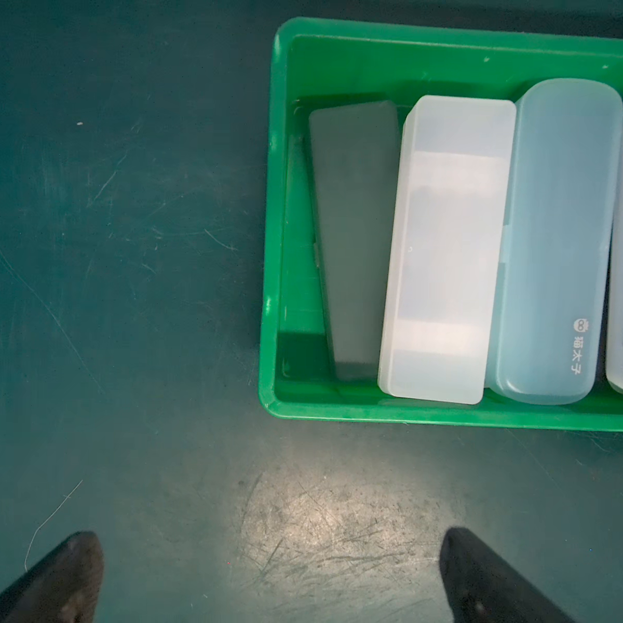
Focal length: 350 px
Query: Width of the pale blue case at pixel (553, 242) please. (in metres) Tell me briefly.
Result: Measured across, the pale blue case at pixel (553, 242) comes to 0.077 metres.
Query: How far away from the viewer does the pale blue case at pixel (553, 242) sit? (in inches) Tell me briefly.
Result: The z-distance from the camera to the pale blue case at pixel (553, 242) is 10.0 inches.
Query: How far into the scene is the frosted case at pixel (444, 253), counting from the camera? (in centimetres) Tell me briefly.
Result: The frosted case at pixel (444, 253) lies at roughly 24.7 centimetres from the camera.
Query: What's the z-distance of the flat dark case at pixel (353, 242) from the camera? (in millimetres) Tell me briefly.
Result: The flat dark case at pixel (353, 242) appears at a camera distance of 271 millimetres.
